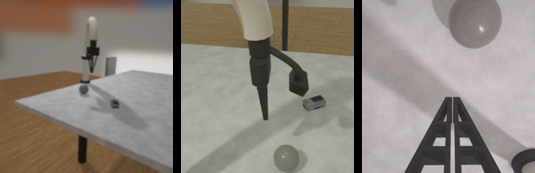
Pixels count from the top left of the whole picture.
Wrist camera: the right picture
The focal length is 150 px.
camera proximity the surface at (471, 92) vs the ball seen at (474, 22): ball seen at (474, 22)
camera proximity the surface at (384, 21) vs the surface at (495, 26): surface at (495, 26)
camera proximity the surface at (415, 166) vs the surface at (432, 25): surface at (415, 166)
the surface at (362, 82) depth (from camera) (cm): 27.0
